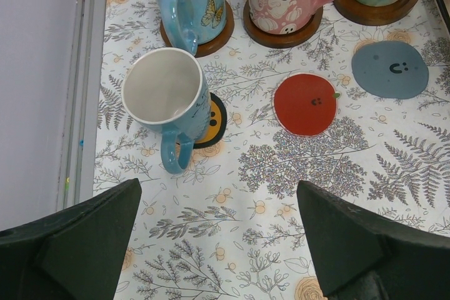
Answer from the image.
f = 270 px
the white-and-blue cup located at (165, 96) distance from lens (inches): 12.4
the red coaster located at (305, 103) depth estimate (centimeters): 33.9
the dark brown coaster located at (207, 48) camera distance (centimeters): 37.6
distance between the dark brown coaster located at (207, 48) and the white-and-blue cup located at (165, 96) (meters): 0.111
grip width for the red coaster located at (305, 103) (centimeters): 7.8
